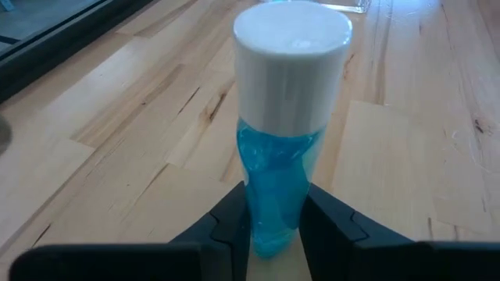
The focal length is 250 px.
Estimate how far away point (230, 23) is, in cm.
23.9
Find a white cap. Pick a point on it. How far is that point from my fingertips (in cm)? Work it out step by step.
Where the fingertips would meet: at (275, 187), depth: about 11.0 cm
White cap: at (292, 34), depth: about 4.3 cm
Ahead = object depth - fingertip depth = 4.3 - 11.0 = -6.7 cm
Right of the fingertips: about -0.3 cm
Down from the fingertips: about -3.7 cm
Distance = sqrt(ahead^2 + right^2 + down^2) = sqrt((-6.7)^2 + (-0.3)^2 + (-3.7)^2) = 7.7 cm
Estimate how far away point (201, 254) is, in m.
0.035
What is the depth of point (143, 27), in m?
0.240
